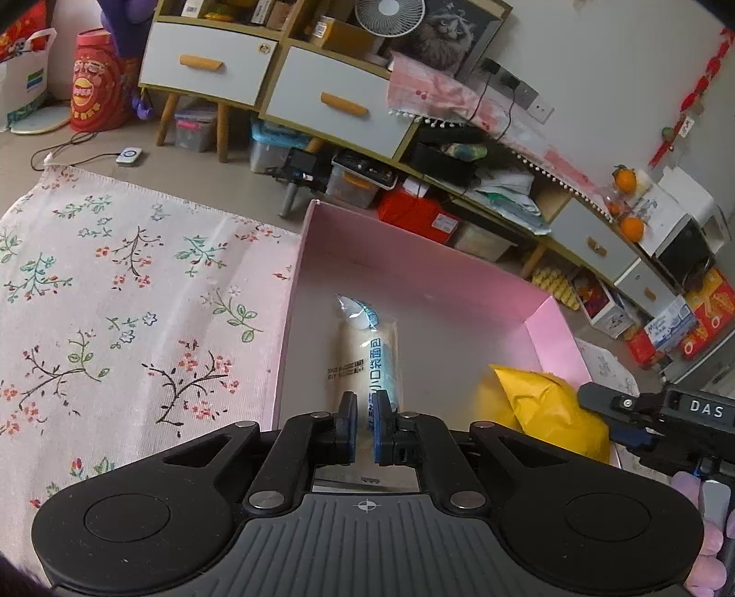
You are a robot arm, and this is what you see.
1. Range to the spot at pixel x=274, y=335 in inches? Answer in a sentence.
The spot at pixel x=274, y=335 sits about 8 inches away.
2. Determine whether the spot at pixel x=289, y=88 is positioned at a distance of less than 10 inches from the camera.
no
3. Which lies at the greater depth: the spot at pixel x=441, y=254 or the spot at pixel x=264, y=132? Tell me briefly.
Looks like the spot at pixel x=264, y=132.
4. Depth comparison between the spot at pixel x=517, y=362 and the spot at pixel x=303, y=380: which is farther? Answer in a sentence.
The spot at pixel x=517, y=362 is further.
